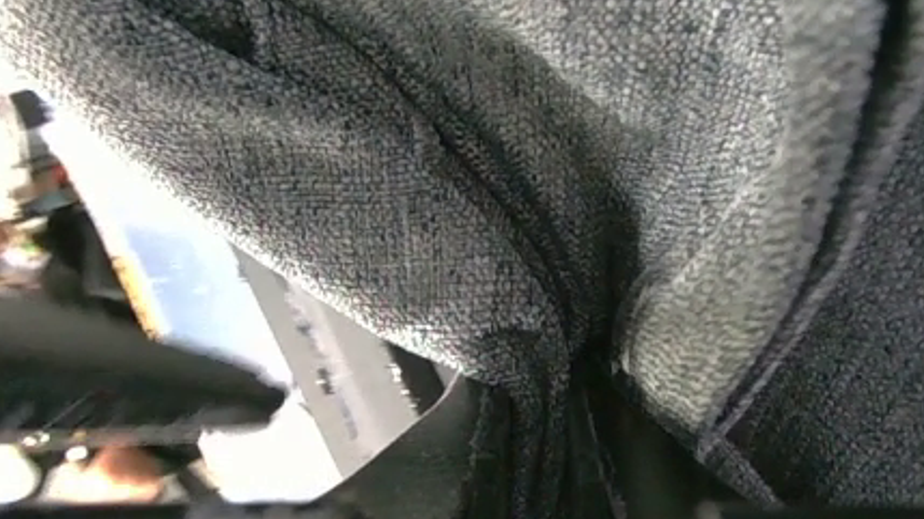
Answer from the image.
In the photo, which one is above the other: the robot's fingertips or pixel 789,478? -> The robot's fingertips.
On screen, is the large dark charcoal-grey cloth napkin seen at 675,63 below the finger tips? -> No.
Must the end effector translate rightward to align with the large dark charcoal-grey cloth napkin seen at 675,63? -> Yes.
